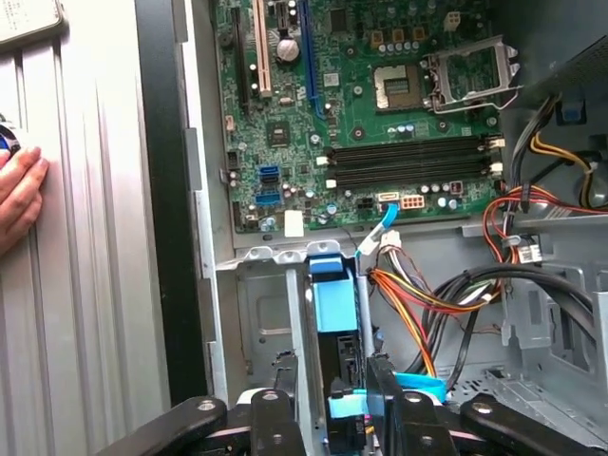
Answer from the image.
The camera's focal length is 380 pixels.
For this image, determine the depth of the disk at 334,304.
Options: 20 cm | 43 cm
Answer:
20 cm
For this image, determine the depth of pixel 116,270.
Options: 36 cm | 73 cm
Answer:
36 cm
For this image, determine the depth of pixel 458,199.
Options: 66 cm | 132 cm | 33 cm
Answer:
33 cm
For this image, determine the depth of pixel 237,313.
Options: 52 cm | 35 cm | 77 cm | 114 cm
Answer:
35 cm
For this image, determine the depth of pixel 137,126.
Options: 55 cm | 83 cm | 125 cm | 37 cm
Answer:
37 cm
